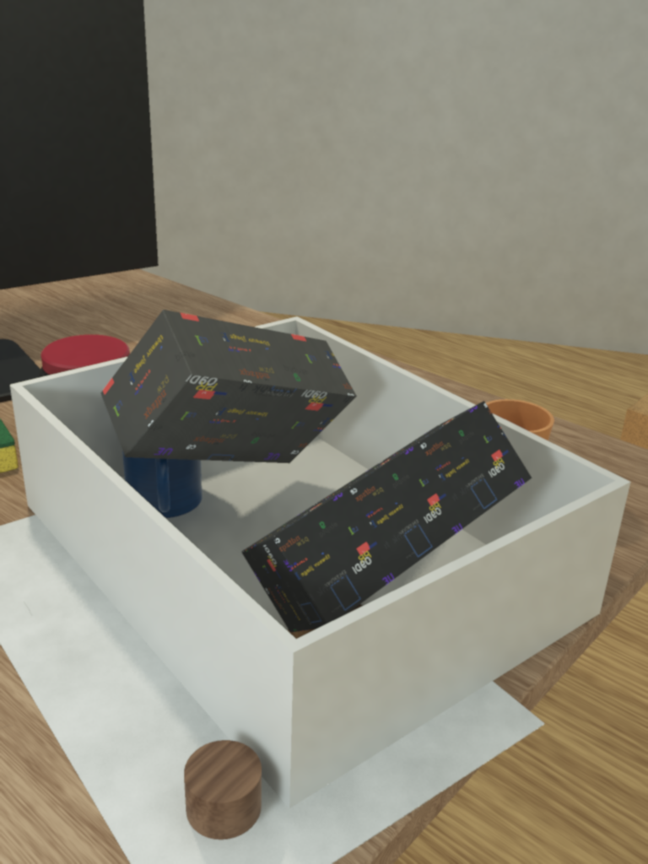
[request] Any idea how wide the cylinder at (223,789) is?
Options: 20 millimeters | 42 millimeters
[reply] 42 millimeters
[request] Which is more close to camera, the box at (224,391) or the cylinder at (223,789)?
Options: the cylinder | the box
[reply] the cylinder
[request] To grasp the box at (224,391), what opening width is needed?
Options: 62 millimeters | 119 millimeters
[reply] 119 millimeters
[request] longest dimension the box at (224,391)
Options: 336 millimeters | 202 millimeters | 121 millimeters | 73 millimeters
[reply] 202 millimeters
